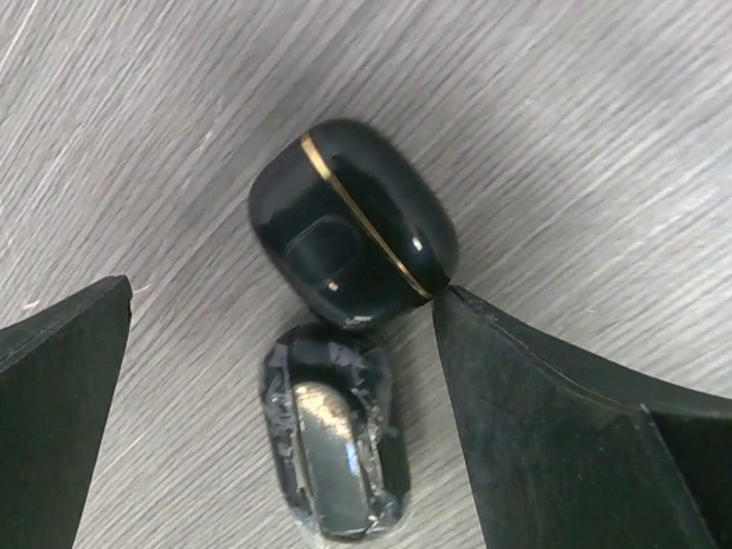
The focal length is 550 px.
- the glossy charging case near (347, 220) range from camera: 13.1 cm
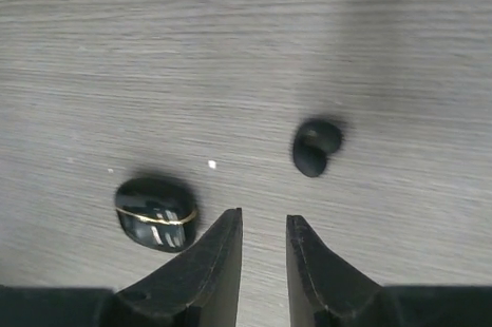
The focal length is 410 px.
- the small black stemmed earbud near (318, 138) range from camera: 18.4 cm
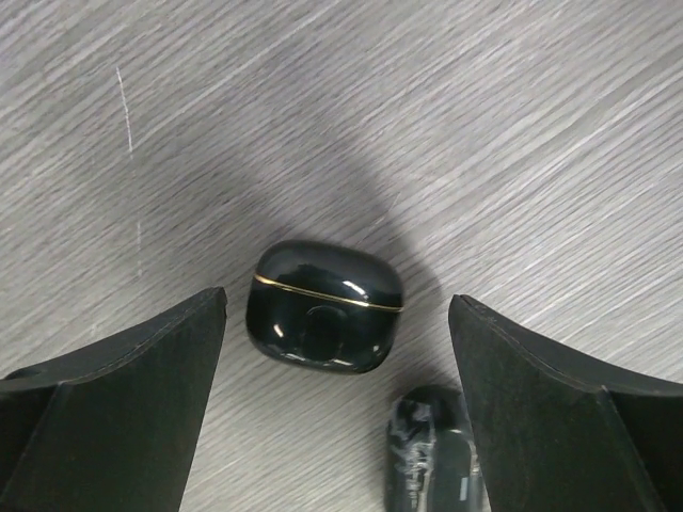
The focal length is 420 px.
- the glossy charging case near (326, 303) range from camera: 13.8 cm
